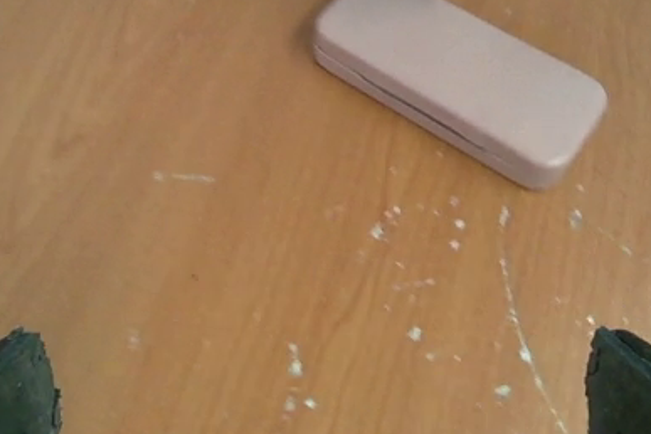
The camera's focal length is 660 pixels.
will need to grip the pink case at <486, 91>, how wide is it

7.1 cm.

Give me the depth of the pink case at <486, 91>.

35.7 cm.

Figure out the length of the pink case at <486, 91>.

16.2 cm.

